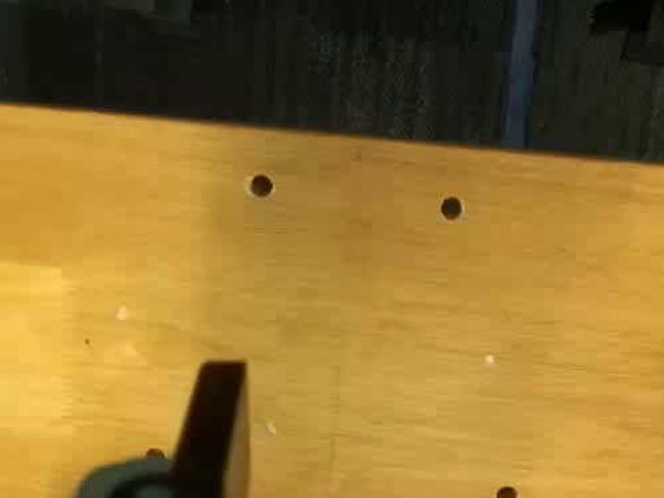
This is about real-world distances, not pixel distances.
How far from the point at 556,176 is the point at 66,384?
23.5 cm

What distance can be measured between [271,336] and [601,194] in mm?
154

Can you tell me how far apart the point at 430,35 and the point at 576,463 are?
91.3cm

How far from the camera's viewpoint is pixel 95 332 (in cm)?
43.8

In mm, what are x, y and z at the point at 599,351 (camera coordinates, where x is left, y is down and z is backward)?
(-116, 44, -421)

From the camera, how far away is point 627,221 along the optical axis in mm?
414

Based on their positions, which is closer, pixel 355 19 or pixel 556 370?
pixel 556 370

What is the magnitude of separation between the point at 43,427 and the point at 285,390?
0.373 feet

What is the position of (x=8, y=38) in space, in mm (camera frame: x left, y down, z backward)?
(421, -273, -1313)

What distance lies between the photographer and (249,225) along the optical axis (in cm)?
42.6

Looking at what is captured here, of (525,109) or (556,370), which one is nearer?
(556,370)

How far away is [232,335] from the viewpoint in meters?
0.43

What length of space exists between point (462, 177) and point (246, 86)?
91.3 centimetres

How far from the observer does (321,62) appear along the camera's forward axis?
4.210ft

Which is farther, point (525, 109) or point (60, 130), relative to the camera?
point (525, 109)

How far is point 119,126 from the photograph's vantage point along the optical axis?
0.42m

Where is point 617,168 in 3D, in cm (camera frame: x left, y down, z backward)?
(-11.9, -3.3, -41.1)

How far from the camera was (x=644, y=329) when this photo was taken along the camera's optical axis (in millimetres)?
418

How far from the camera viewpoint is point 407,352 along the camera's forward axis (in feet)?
1.40

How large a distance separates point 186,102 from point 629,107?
22.41 inches

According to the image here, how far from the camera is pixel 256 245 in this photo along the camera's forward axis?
427 millimetres
